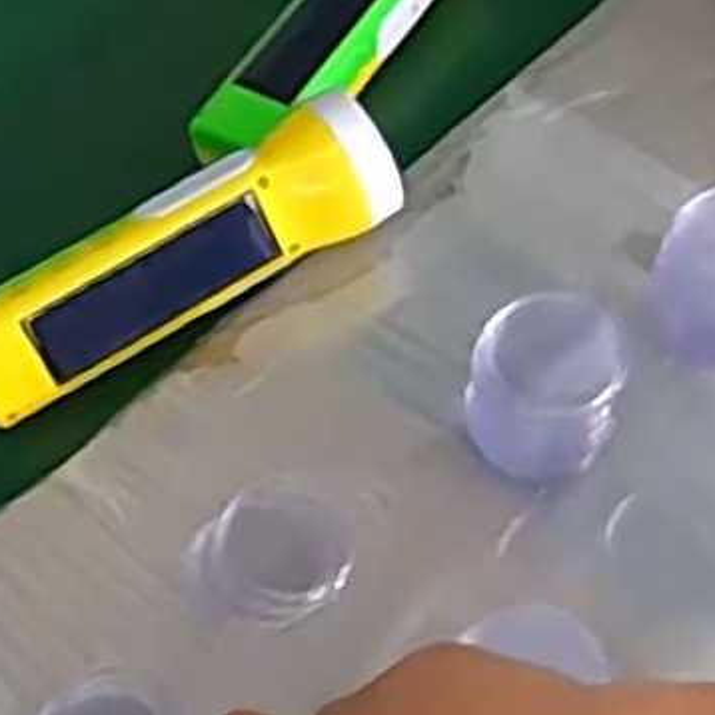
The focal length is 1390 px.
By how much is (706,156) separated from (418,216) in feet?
0.386

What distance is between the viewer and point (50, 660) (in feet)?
1.426

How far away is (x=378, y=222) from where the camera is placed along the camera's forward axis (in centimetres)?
50.9

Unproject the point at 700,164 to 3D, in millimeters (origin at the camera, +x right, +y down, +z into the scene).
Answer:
(135, -76, 539)

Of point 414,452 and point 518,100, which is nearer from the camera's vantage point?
point 414,452

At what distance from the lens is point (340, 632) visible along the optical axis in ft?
1.455

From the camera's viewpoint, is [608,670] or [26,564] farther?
[26,564]

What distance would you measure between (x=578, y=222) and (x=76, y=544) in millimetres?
219

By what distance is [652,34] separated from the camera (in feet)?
1.931

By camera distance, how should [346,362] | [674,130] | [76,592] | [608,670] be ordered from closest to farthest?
[608,670] < [76,592] < [346,362] < [674,130]

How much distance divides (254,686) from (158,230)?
0.162m

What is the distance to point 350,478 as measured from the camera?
1.530 feet

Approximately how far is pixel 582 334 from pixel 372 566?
101 millimetres

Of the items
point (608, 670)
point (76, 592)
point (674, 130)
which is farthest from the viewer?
point (674, 130)

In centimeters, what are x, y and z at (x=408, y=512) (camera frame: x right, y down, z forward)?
(1.7, 5.1, 46.0)

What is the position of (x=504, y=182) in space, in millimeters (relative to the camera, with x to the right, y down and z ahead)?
(57, -68, 537)

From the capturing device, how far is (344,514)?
18.12 inches

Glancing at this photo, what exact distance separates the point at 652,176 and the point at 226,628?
240 millimetres

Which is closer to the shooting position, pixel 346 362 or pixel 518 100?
pixel 346 362

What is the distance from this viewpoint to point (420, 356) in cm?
49.5

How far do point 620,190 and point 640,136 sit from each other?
3.0cm

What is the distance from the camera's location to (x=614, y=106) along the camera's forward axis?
562 mm

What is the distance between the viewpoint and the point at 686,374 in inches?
19.23
